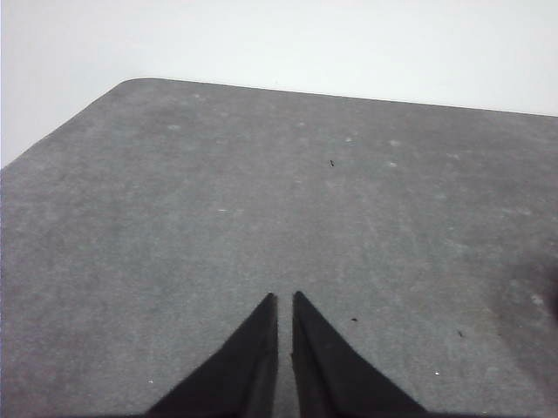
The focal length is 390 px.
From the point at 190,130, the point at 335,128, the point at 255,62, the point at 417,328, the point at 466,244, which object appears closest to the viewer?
the point at 417,328

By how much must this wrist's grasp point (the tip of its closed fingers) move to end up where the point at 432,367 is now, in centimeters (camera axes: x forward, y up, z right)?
(12.7, -7.0, 9.1)

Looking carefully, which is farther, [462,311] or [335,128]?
[335,128]

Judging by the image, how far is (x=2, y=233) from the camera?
32.1 centimetres

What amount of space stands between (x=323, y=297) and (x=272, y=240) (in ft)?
0.246

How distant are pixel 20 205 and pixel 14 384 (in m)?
0.193

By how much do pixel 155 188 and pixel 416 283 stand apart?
26.2cm

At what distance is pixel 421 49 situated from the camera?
0.673 metres

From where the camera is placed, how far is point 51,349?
0.779ft

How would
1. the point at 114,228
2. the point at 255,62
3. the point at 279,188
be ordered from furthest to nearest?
1. the point at 255,62
2. the point at 279,188
3. the point at 114,228

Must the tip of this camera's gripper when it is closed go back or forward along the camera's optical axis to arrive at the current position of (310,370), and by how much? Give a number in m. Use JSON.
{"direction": "back", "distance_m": 0.036}

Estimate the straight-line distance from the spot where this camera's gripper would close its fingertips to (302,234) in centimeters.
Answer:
23.3

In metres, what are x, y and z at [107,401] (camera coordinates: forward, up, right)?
(0.214, -0.103, -0.096)

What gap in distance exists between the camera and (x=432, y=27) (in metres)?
0.653

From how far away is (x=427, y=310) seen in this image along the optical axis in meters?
0.290

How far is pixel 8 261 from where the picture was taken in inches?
11.64

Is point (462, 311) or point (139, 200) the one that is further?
point (139, 200)

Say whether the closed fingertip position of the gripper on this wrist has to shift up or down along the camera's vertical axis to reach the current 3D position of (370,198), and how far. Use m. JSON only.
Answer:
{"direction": "up", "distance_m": 0.042}

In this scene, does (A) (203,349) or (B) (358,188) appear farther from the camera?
(B) (358,188)

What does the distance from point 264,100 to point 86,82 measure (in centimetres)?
31.9

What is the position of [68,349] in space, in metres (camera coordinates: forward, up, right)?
(0.238, -0.084, -0.130)

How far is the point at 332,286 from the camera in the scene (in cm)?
30.2

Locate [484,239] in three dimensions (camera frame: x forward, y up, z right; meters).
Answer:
(0.374, -0.029, 0.187)

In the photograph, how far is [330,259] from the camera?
329mm

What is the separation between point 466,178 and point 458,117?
0.776ft

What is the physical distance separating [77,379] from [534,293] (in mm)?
329

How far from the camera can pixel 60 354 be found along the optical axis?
23.5cm
